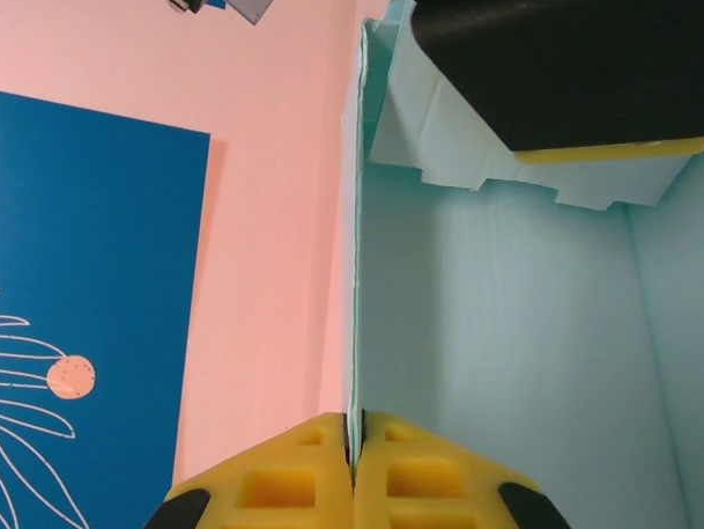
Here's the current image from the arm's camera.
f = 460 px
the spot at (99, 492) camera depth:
0.379 m
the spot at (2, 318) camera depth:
0.361 m
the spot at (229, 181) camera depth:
0.433 m
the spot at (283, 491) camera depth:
0.072 m
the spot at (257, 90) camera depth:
0.447 m
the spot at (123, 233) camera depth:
0.397 m
